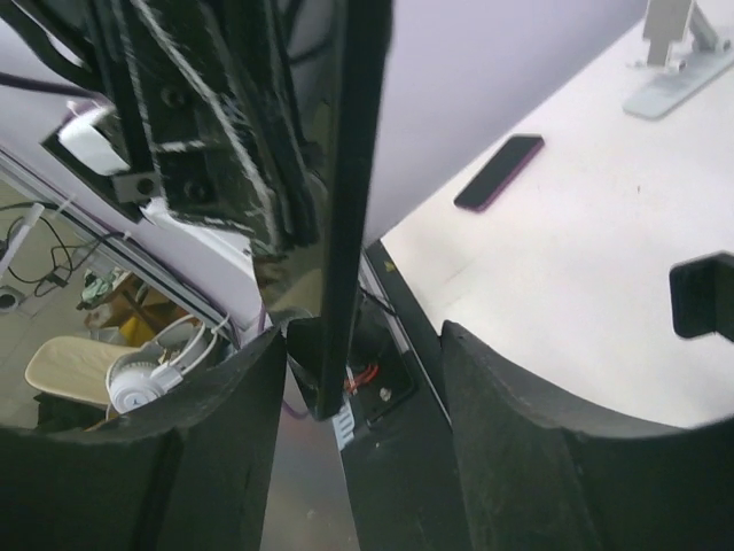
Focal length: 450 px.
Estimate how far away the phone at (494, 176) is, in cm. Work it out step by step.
Real size ≈ 14.7 cm
Opposite edges: (466, 208), (532, 136)
Size in the image = sqrt((532 - 466)^2 + (208 - 136)^2) = 98 px
Depth = focal length * real size / size in the image = 450 * 14.7 / 98 = 67.5 cm
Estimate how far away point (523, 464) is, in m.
0.072
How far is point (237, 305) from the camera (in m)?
0.856
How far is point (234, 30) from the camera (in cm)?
11.4
